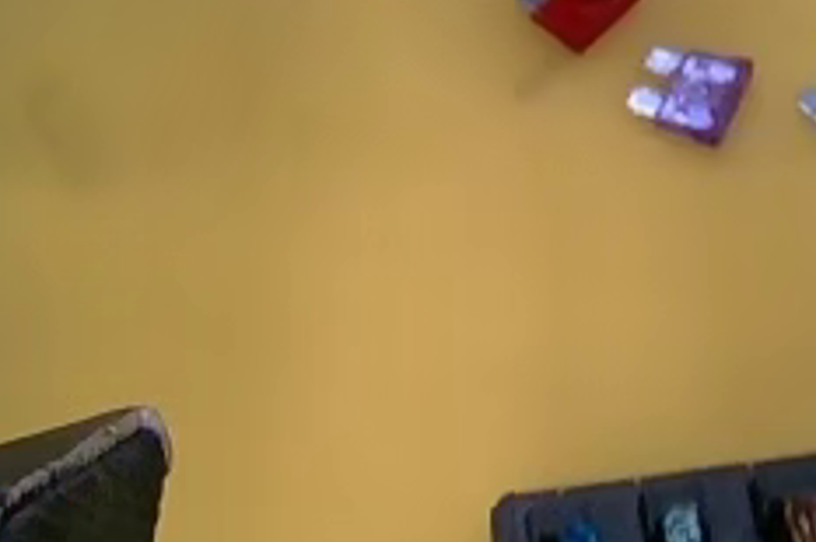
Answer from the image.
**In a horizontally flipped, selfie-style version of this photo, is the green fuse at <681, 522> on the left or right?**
Left.

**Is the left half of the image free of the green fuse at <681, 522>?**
Yes.

